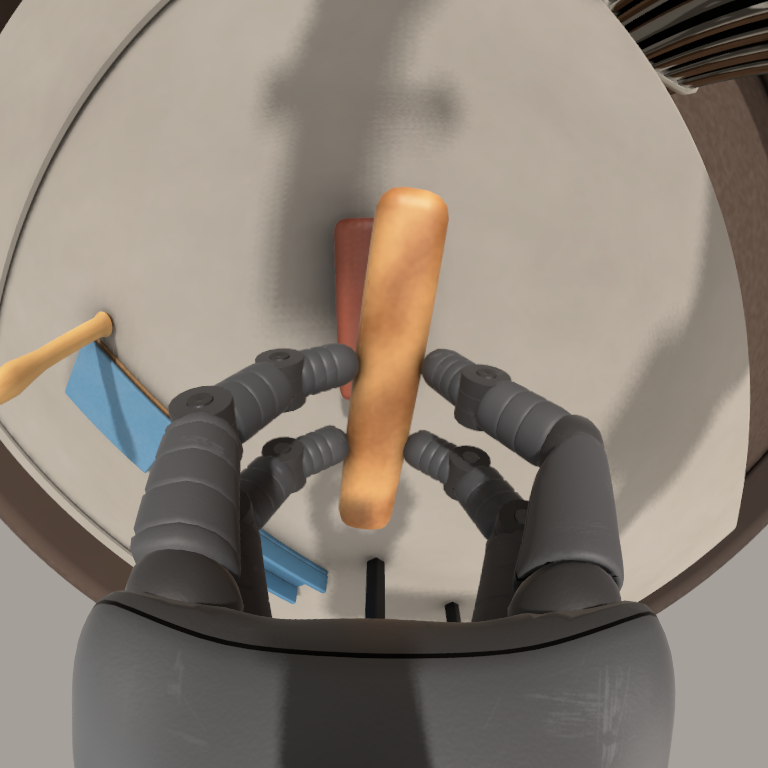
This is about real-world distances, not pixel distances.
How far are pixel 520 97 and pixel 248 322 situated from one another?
0.913 feet

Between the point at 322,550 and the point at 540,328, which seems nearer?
the point at 540,328

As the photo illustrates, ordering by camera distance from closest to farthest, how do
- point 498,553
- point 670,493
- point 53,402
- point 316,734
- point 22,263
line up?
1. point 316,734
2. point 498,553
3. point 22,263
4. point 53,402
5. point 670,493

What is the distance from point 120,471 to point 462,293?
1.453ft

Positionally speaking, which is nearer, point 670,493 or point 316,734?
point 316,734

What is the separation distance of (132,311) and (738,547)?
309.6 cm

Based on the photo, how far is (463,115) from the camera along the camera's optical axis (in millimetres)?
190

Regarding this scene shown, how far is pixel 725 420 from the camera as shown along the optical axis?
31.5 cm

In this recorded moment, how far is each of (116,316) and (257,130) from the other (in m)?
0.209

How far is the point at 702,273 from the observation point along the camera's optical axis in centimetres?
23.2

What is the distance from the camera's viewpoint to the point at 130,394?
0.905 ft

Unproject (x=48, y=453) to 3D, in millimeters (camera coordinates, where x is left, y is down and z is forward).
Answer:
(503, 104, 336)

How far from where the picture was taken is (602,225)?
222 millimetres

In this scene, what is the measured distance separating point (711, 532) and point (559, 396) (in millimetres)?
636

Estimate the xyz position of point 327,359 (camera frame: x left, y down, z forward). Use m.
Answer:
(0.019, -0.008, 0.113)

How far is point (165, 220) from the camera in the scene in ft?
0.718

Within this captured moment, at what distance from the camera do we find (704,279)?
23.4 centimetres

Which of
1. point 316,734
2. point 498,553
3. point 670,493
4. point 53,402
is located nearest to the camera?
point 316,734

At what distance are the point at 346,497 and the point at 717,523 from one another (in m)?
0.806

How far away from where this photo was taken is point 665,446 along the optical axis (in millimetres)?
328

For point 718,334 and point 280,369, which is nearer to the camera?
point 280,369

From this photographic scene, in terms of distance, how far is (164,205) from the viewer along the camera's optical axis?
0.213 m

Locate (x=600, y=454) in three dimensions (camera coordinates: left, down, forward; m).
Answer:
(-0.049, 0.016, 0.066)
